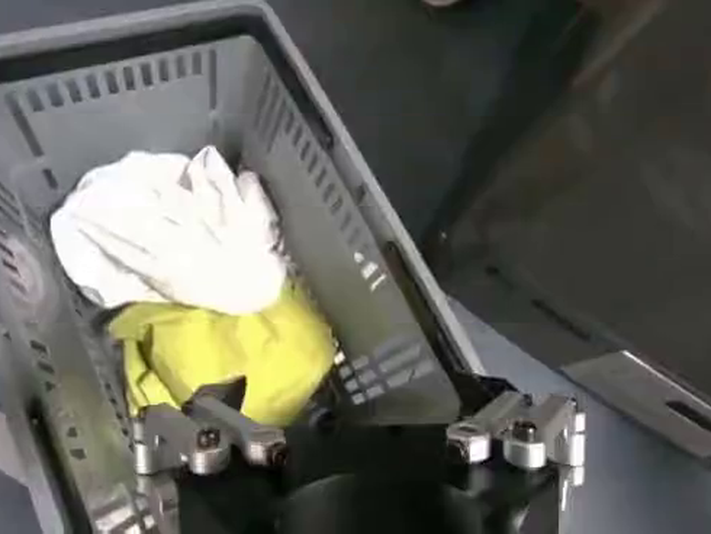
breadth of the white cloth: 232 millimeters
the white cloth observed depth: 496 millimeters
